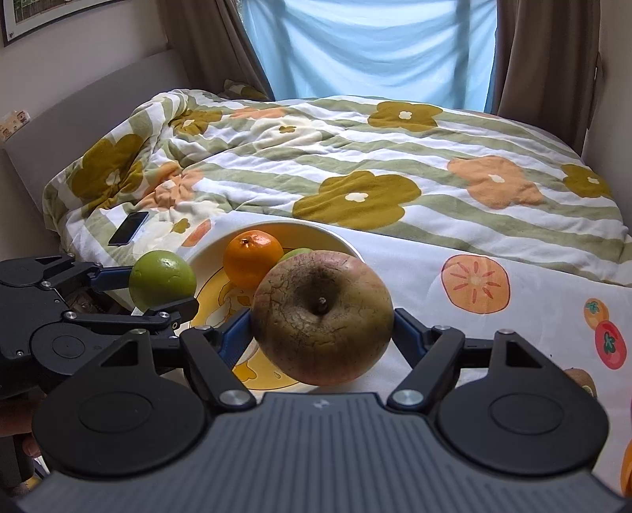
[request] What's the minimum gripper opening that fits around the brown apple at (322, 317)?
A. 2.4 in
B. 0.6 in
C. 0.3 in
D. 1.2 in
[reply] A.
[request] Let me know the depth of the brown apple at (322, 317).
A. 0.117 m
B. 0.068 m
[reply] A.
